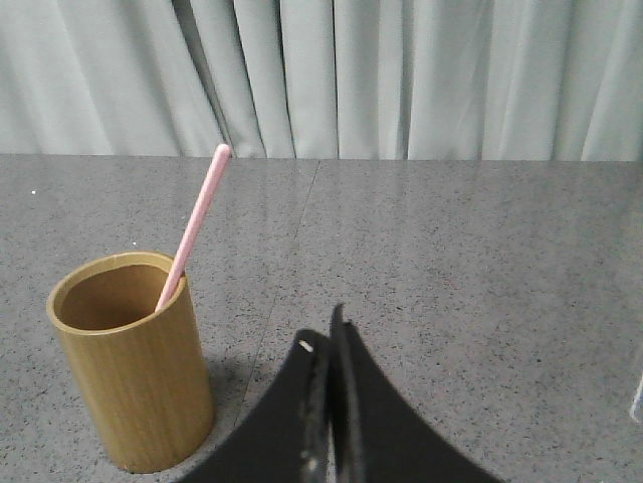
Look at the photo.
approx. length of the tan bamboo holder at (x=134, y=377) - 149 mm
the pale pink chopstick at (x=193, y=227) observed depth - 302 mm
